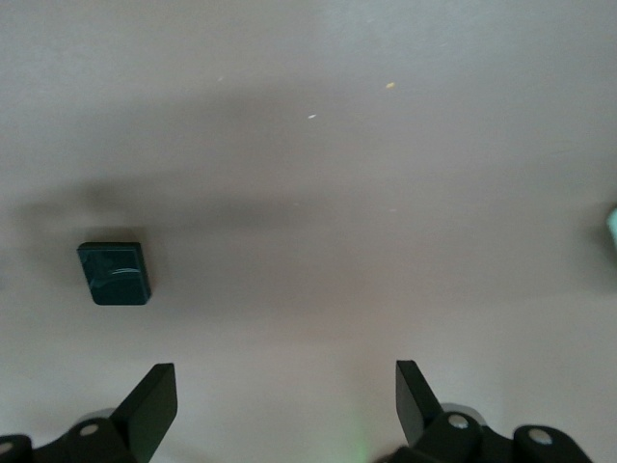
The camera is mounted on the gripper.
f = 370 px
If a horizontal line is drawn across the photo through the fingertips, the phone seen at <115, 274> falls above it.
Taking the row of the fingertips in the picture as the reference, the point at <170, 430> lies below it.
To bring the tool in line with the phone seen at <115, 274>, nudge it left.
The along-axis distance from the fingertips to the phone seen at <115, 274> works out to 0.285 m.
